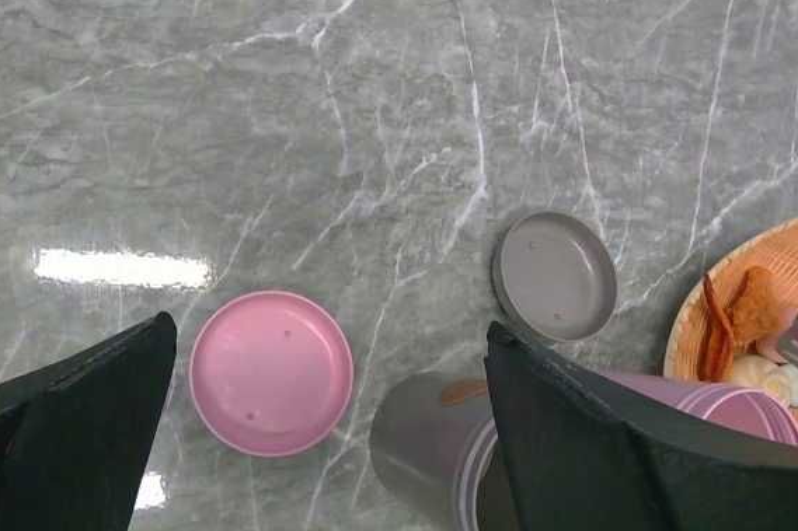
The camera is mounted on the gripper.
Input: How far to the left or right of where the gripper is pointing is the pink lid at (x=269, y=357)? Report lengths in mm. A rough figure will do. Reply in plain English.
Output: The lateral offset of the pink lid at (x=269, y=357) from the gripper fingertips is 53 mm left.
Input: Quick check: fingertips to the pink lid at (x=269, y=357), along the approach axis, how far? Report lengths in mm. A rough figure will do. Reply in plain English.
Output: Only counting the approach direction, the pink lid at (x=269, y=357) is forward of the fingertip plane by 119 mm.
